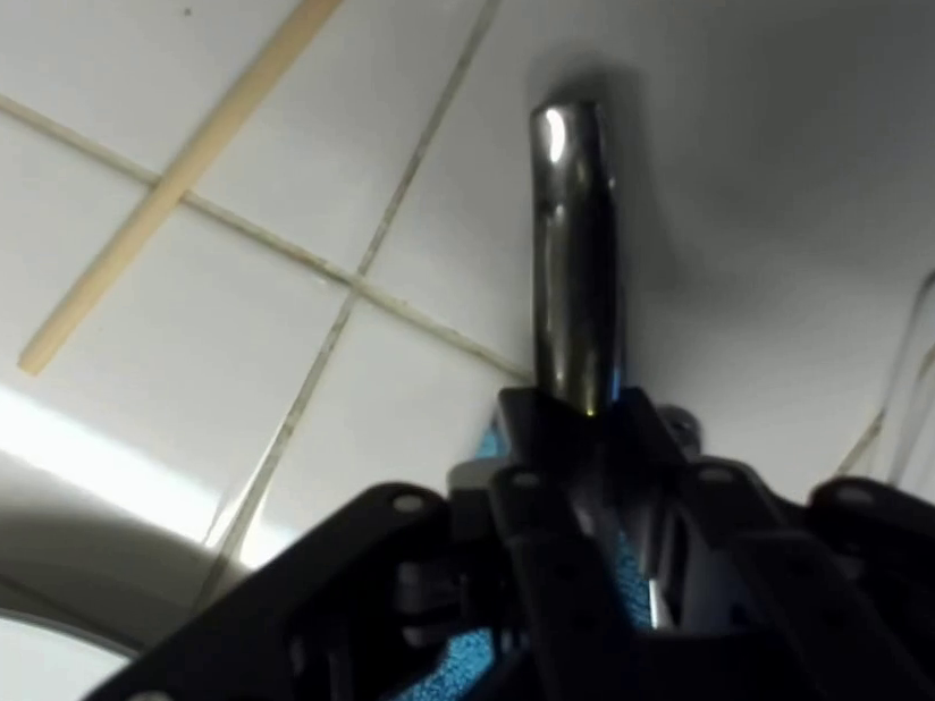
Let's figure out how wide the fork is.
16 mm
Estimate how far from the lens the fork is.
158 mm
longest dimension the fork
60 mm
